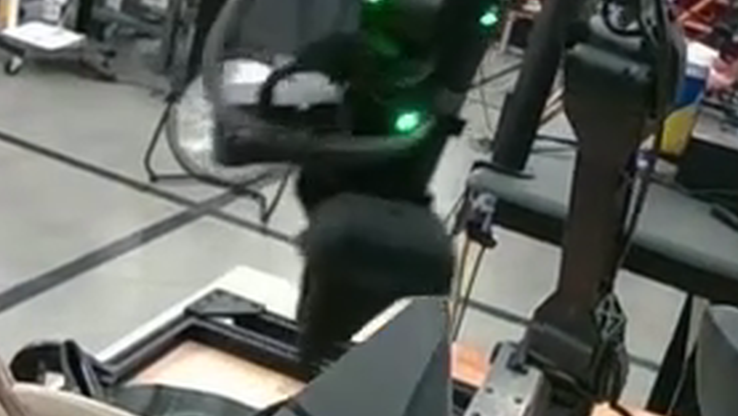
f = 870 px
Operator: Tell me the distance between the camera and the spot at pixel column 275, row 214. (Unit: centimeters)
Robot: 333 centimetres.
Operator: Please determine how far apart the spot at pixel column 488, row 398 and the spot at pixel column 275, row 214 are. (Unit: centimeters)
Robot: 264 centimetres.
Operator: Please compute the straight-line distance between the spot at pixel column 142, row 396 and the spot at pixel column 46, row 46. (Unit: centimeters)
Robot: 385 centimetres.
